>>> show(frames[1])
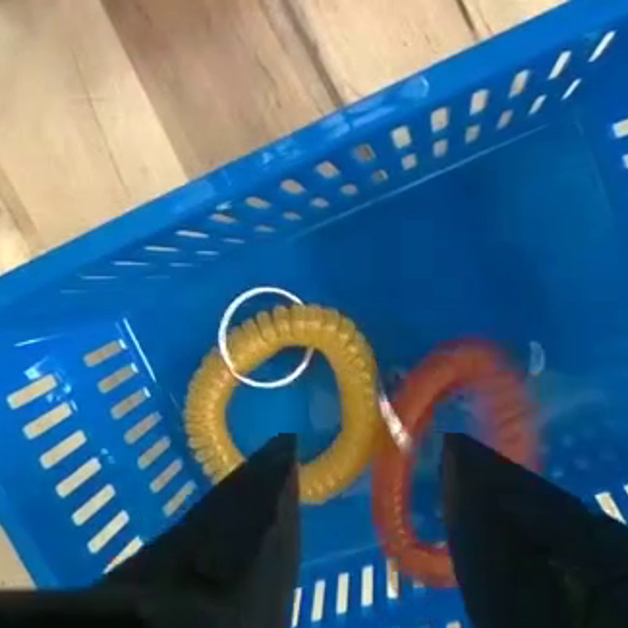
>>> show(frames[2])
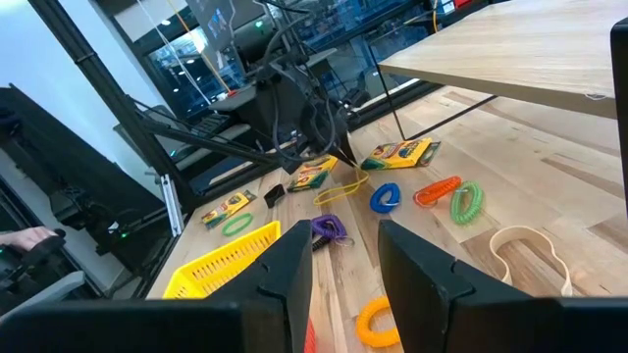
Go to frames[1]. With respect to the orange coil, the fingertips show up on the left side of the frame.
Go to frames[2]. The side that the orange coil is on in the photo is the right.
